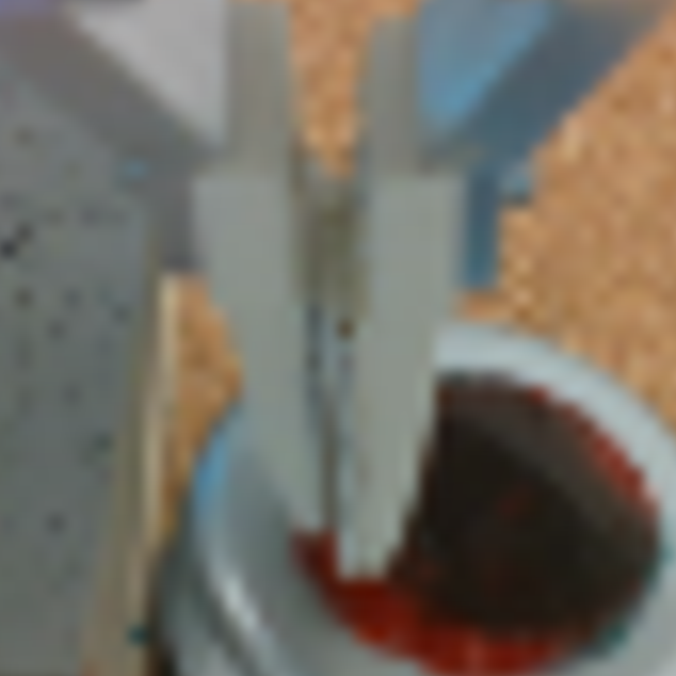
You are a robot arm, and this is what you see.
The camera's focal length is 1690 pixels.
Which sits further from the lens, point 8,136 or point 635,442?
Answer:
point 8,136
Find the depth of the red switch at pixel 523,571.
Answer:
approximately 19.8 cm
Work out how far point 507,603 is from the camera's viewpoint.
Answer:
approximately 19.5 cm
